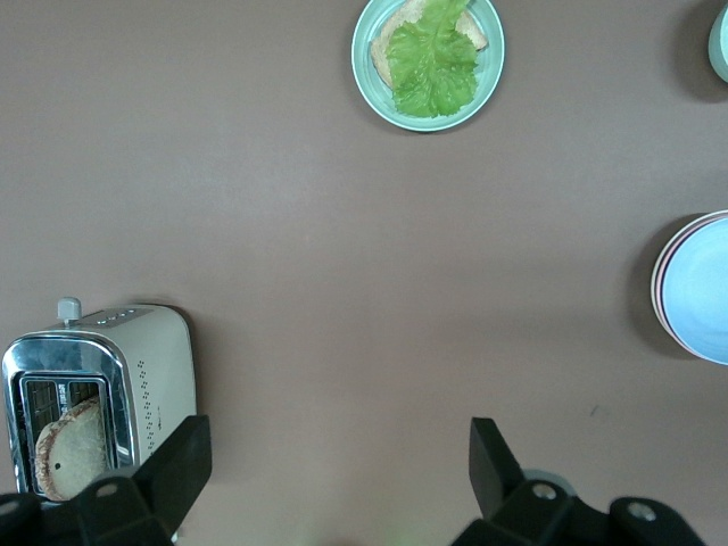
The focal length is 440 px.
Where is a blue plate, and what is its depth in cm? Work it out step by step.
Position in the image: (700, 290)
Edges: (695, 232), (695, 353)
Apparent span = 353 - 232 = 121 px
Real span: about 16.4 cm
Depth = focal length * real span / apparent span = 440 * 16.4 / 121 = 59.6 cm
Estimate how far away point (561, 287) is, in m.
0.63
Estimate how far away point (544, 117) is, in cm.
59.6
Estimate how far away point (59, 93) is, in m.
0.63
